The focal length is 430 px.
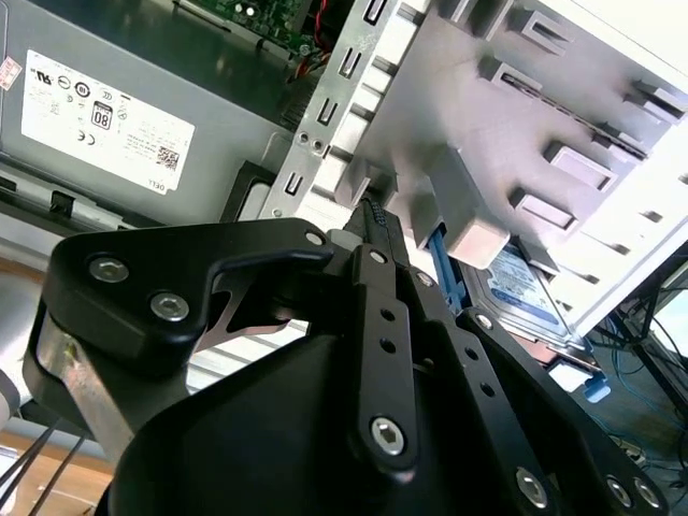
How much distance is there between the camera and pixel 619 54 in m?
0.31

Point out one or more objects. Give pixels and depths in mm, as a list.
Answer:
- disk (518,288): 316 mm

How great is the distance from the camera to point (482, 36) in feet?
0.93

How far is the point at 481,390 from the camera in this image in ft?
0.27

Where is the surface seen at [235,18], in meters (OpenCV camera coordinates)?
(-0.076, -0.169, 0.301)

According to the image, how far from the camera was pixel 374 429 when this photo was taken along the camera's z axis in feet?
0.21

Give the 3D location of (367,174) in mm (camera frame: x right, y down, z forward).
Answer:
(19, -63, 334)

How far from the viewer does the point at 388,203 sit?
0.34 meters

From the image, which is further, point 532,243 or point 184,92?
point 532,243

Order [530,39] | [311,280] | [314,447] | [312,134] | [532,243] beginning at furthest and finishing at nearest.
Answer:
[532,243] > [530,39] > [312,134] > [311,280] > [314,447]

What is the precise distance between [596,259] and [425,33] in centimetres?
27.2

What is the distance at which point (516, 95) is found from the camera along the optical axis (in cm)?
33.0

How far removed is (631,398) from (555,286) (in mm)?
1614

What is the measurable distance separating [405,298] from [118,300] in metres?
0.07

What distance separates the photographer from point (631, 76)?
0.32 meters

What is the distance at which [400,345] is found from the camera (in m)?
0.09

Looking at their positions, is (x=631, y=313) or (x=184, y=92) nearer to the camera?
(x=184, y=92)

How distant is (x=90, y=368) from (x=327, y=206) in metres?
0.33
